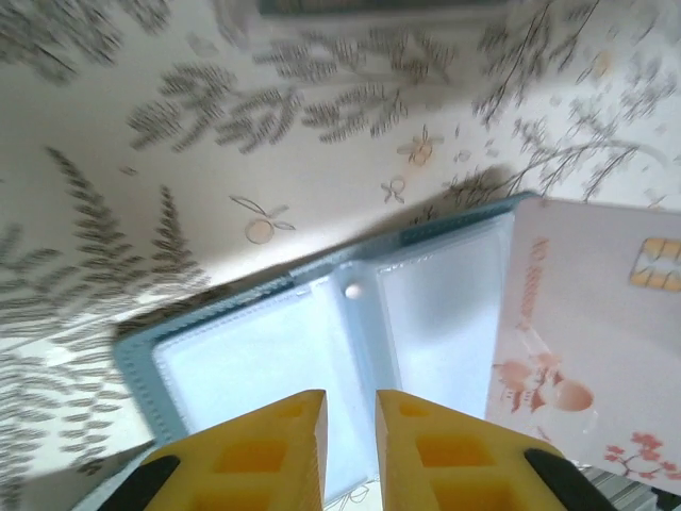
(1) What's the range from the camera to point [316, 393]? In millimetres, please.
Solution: 87 millimetres
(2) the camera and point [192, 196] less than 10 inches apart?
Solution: yes
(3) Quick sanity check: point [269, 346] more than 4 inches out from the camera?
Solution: yes
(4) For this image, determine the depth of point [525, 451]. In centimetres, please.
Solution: 6.2 centimetres
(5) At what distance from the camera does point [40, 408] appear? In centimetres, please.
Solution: 12.0 centimetres
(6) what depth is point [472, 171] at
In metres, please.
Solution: 0.162 metres
